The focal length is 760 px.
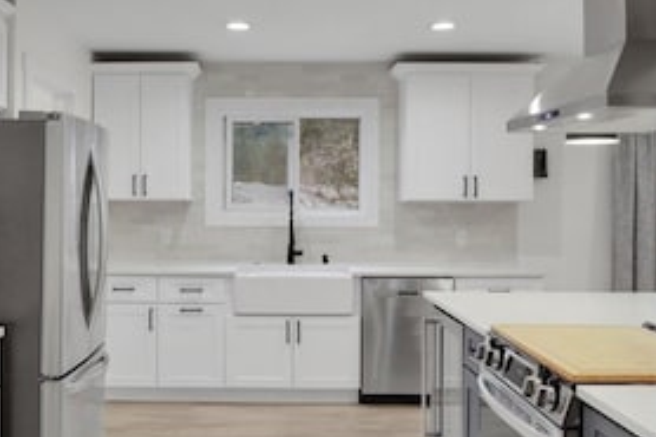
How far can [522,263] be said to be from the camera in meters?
5.78

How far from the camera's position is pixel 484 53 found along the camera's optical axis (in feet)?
17.5

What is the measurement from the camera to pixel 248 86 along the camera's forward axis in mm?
5591

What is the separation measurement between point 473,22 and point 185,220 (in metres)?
2.53

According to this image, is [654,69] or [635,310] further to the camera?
[635,310]

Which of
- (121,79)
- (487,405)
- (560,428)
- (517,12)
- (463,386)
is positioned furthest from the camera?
(121,79)

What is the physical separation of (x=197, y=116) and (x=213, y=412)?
7.00 feet

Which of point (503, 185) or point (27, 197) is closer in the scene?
point (27, 197)

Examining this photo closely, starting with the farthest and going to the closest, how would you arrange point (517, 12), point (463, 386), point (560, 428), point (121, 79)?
point (121, 79) → point (517, 12) → point (463, 386) → point (560, 428)

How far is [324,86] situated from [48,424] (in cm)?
345

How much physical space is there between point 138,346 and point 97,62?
199 cm

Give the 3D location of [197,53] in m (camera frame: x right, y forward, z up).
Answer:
(-0.93, 5.20, 1.16)

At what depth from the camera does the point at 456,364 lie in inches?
134

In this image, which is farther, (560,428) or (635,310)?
(635,310)

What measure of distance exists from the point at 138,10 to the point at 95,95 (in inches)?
53.9

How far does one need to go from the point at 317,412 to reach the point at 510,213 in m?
2.09

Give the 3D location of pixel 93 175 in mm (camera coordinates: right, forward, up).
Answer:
(-1009, 3151, 183)

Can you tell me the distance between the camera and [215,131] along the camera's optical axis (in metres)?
5.59

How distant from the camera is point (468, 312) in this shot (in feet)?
10.6

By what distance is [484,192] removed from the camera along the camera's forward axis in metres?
5.37

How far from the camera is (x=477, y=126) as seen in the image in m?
5.30

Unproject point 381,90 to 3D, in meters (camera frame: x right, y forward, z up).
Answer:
(0.38, 5.66, 0.96)

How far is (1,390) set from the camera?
112 inches
